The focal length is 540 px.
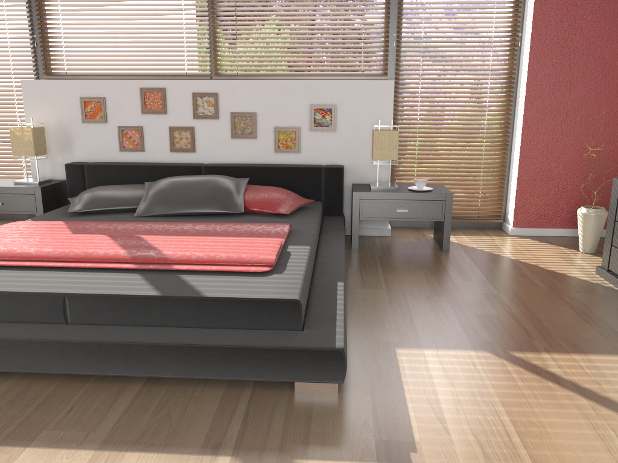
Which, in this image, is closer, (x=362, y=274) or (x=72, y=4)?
(x=362, y=274)

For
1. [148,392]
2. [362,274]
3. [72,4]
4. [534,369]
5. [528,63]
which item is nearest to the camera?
[148,392]

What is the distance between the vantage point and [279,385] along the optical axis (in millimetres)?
2011

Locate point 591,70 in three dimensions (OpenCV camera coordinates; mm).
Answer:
(2109, -1207, 4000)

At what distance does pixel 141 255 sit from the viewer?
2.43m

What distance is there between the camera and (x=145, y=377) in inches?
81.4

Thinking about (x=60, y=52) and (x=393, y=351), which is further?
(x=60, y=52)

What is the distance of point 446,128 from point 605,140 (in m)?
1.19

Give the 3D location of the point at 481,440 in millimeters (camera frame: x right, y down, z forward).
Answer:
(546, 660, 1690)

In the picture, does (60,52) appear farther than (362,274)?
Yes

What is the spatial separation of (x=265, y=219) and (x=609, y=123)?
276 cm

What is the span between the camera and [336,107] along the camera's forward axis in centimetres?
408

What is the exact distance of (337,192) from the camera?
404 cm

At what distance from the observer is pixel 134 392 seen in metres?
1.96

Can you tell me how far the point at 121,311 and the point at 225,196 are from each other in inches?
60.7

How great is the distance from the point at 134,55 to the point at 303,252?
2.68 metres

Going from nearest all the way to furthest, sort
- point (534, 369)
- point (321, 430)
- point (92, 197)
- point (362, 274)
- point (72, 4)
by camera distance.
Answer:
point (321, 430) → point (534, 369) → point (362, 274) → point (92, 197) → point (72, 4)

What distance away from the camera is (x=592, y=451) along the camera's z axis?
1639 mm

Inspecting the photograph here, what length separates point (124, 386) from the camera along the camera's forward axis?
2.00m

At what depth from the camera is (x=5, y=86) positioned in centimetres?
448

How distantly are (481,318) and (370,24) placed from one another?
264 centimetres

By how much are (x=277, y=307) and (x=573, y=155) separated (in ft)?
10.4

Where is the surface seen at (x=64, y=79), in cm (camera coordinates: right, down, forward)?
(-204, -127, 446)
